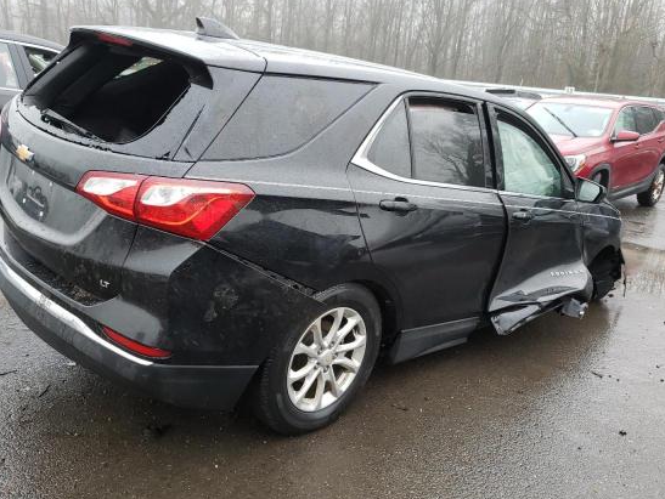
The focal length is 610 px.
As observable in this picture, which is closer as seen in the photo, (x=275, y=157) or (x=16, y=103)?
(x=275, y=157)

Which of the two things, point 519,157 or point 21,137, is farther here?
point 519,157

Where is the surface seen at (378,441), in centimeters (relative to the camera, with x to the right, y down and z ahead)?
(23, 95, 300)

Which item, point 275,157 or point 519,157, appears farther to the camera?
point 519,157

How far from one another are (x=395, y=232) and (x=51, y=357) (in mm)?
2074

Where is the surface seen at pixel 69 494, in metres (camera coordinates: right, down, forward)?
(-1.05, 0.98, 2.41)

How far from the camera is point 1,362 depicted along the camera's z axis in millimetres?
3339

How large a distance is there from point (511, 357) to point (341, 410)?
1.60 metres

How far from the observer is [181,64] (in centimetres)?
253

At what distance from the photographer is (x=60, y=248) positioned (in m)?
2.47

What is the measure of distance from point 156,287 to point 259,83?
93 centimetres

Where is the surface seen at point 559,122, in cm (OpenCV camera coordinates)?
(333, -187, 900)

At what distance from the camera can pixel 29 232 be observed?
264 cm

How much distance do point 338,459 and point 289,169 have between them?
1.36 m

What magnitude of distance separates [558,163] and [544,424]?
1.93 m

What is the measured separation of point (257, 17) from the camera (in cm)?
3834

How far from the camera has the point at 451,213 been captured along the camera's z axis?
10.6 feet

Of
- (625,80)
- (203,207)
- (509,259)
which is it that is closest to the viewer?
(203,207)

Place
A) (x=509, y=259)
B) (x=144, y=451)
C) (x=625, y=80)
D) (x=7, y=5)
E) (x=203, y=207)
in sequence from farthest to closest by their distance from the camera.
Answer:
(x=7, y=5)
(x=625, y=80)
(x=509, y=259)
(x=144, y=451)
(x=203, y=207)

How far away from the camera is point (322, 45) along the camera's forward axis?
37.7 m

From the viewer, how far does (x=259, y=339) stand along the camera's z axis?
249 cm

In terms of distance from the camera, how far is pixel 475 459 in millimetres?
2952

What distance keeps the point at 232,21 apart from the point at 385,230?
3930cm
